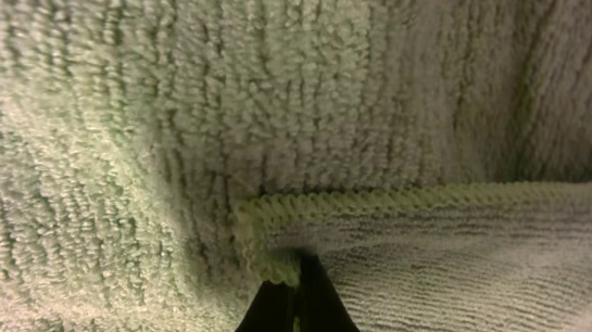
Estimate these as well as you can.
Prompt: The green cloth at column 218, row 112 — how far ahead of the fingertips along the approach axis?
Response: 0.7 cm

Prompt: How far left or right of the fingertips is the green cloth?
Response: Left 1.7 cm

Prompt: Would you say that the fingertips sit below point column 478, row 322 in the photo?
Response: No

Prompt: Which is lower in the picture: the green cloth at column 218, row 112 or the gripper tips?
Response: The gripper tips

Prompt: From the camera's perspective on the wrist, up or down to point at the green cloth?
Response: Up

